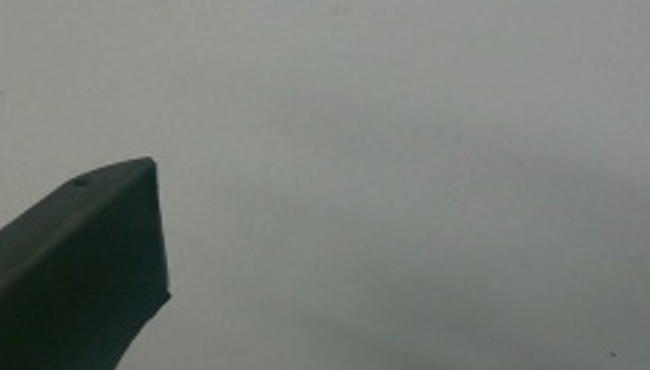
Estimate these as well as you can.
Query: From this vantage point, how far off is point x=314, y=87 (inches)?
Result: 6.8 inches.
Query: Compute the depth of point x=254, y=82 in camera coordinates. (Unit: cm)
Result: 17.5 centimetres.
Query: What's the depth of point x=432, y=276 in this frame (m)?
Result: 0.144 metres.
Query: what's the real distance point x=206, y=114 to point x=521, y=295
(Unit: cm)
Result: 10.0 centimetres.
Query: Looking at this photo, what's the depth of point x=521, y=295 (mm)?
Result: 139 millimetres.
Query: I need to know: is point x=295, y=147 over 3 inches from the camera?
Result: Yes.
